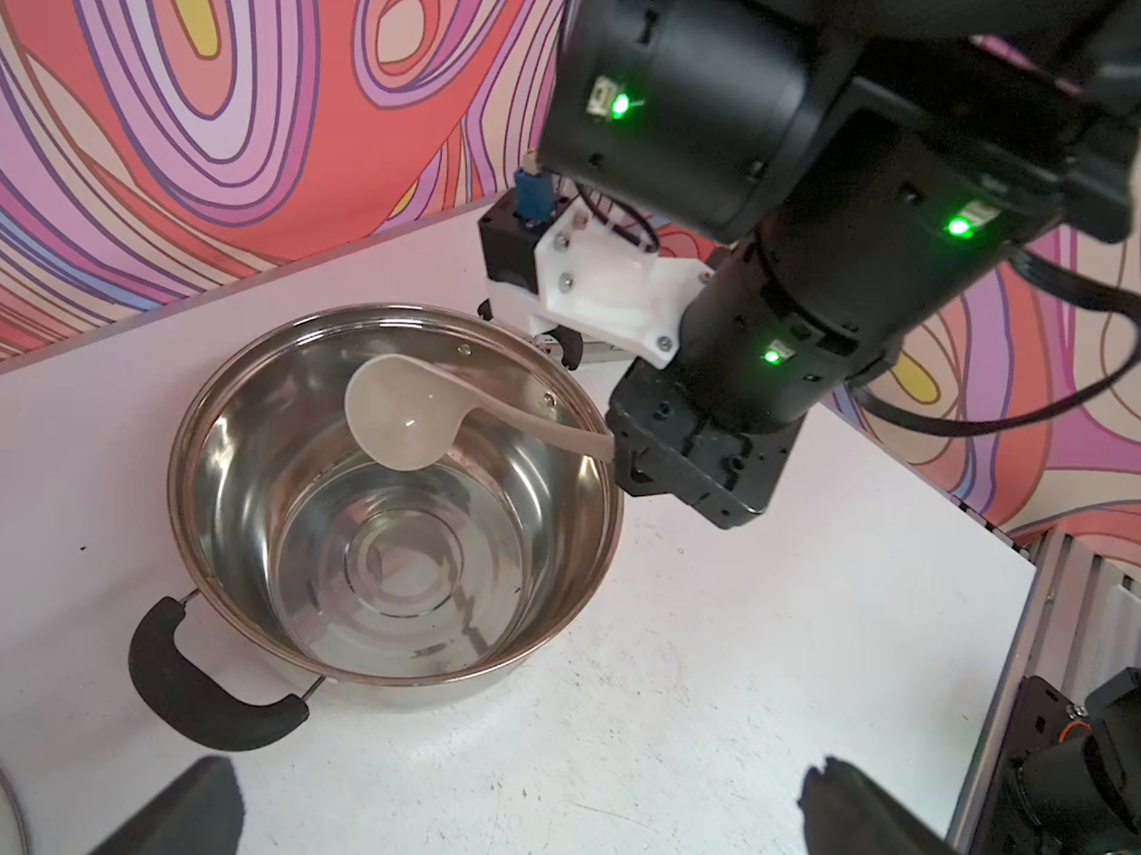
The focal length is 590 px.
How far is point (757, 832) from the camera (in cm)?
38.2
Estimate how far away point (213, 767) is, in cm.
9.0
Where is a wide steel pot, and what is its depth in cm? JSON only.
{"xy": [394, 582], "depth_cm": 43.0}
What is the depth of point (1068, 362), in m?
0.55
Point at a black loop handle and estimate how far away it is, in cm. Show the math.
Location: (231, 724)
Endpoints: (135, 632), (274, 741)
Span in the image = sqrt((274 - 135)^2 + (741 - 632)^2) = 177 px
Real span ≈ 7.9 cm
Depth = focal length * real span / span in the image = 590 * 7.9 / 177 = 26.3 cm
